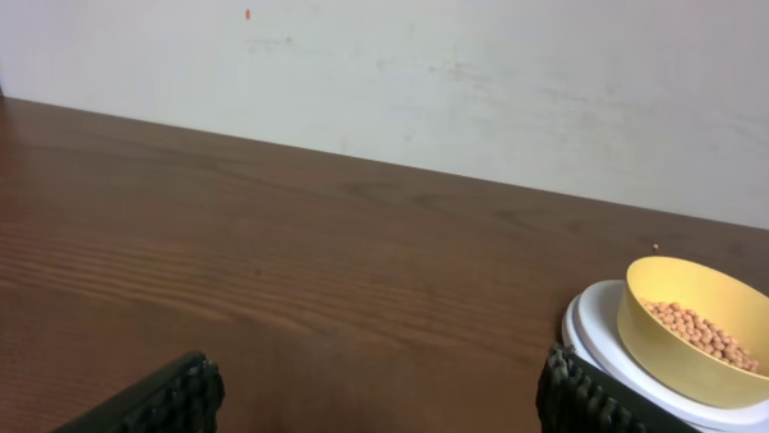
> how much to move the arm left or right and up or down so it lines up with the white scale at (751, 428)
right 247mm, then down 168mm
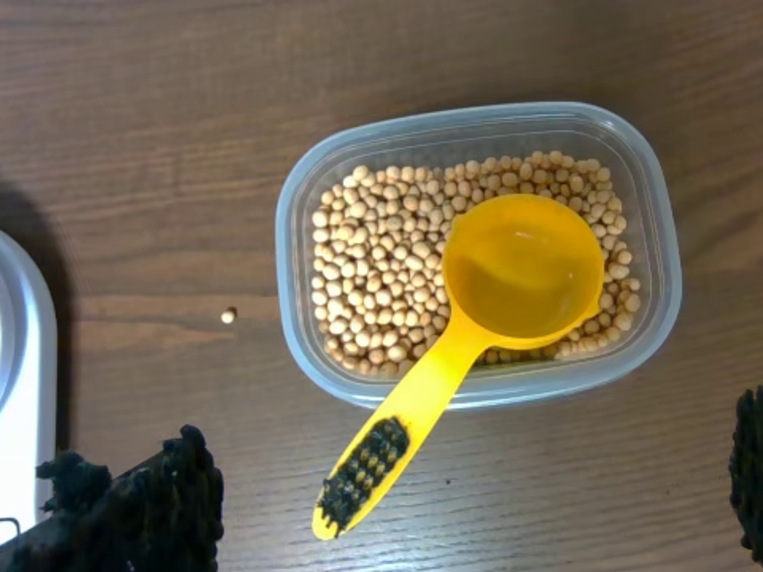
> how much to move the arm left or right and up or down so it lines up with the bowl at (447, 137)
left 5mm, then up 36mm
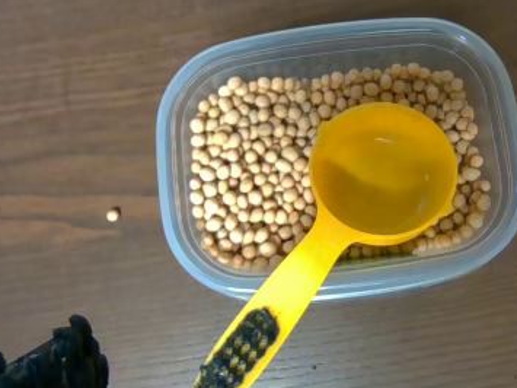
> how much to move the arm left or right and up or down so it lines up with the bowl at (303, 53)
left 10mm, then up 35mm
